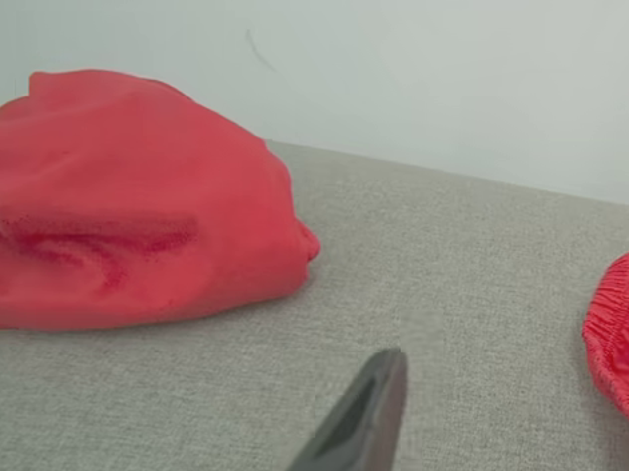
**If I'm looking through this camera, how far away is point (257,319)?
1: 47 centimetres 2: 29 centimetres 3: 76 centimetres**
2

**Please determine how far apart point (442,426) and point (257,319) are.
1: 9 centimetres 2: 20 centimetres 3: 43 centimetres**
1

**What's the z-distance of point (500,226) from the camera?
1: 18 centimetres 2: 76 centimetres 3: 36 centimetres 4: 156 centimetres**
3

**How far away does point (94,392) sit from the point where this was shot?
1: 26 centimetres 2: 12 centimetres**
1

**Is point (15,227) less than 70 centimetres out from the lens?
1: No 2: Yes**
2

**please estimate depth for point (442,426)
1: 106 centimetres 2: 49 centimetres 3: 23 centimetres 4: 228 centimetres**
3

